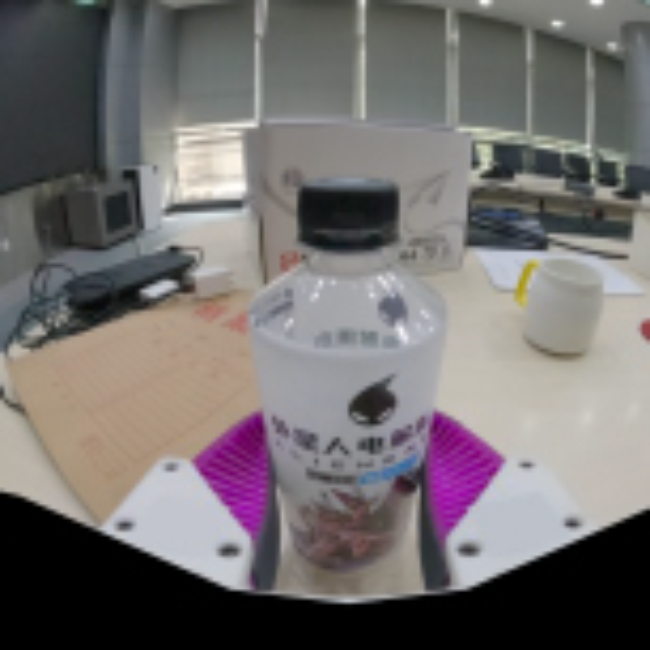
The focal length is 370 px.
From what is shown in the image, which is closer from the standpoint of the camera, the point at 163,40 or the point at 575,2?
the point at 575,2

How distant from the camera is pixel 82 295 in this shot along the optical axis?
1.367 ft

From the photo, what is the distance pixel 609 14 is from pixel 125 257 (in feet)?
21.248

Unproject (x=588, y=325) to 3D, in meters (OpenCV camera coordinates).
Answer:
(0.270, 0.011, 0.315)

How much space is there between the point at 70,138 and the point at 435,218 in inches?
164.92

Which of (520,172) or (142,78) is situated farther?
(520,172)

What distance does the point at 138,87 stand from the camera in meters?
3.343

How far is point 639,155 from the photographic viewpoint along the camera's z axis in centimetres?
298.3

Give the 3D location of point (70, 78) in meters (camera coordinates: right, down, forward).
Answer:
(-2.837, -2.425, 2.531)

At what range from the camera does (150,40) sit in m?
3.181

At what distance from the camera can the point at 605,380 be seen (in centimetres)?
29.1

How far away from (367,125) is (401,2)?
17.721 feet

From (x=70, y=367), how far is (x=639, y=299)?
0.788 meters

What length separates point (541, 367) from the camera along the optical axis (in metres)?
0.326

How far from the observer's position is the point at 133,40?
2.982 meters

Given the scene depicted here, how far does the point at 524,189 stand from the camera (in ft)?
5.316

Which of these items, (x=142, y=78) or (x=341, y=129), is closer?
(x=341, y=129)
